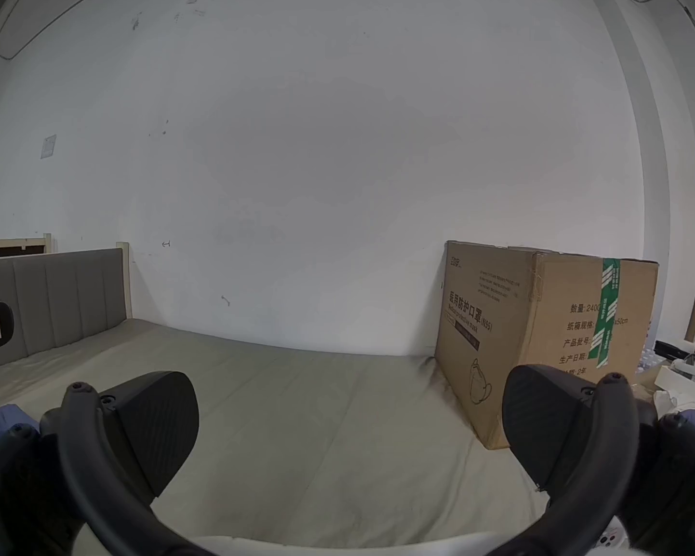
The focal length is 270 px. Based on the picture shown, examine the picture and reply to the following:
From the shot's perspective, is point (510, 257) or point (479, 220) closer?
point (510, 257)

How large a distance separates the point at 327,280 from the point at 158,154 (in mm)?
1028

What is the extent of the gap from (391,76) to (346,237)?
2.422 ft

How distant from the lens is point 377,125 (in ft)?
3.28

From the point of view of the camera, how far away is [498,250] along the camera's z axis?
643mm

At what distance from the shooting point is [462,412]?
0.73m

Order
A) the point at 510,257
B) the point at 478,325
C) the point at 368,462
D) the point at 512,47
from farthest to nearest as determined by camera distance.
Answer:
the point at 512,47 > the point at 478,325 > the point at 510,257 > the point at 368,462

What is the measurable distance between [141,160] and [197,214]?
0.47 meters

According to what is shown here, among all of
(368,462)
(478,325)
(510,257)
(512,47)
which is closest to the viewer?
(368,462)

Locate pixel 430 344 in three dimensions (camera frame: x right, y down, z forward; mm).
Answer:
(356, 295, 1145)

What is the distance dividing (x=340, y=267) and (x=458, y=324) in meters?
0.50

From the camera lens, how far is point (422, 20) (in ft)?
2.93

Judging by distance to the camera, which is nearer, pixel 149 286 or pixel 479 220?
pixel 479 220

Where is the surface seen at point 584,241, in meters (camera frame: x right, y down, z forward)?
(1.202, -0.140, 1.041)

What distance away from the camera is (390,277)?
1.10 m

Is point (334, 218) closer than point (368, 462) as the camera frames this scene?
No

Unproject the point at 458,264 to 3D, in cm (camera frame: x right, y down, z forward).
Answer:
(40.3, -4.4, 94.8)

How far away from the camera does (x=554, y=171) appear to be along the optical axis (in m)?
0.99

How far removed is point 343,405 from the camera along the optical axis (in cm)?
75.8

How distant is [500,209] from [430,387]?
0.78 meters

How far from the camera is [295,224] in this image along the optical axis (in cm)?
107.6

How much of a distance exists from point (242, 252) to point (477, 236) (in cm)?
99.5

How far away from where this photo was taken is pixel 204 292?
1.13 m
